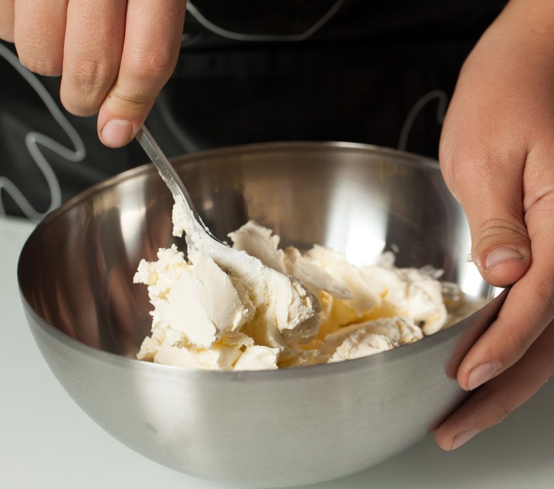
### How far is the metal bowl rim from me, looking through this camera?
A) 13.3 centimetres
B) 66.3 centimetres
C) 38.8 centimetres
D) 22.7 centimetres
C)

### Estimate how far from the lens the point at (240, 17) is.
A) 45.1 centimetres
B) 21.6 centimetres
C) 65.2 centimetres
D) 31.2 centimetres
C)

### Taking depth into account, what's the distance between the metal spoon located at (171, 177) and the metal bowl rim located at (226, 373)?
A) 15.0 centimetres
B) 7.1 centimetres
A)

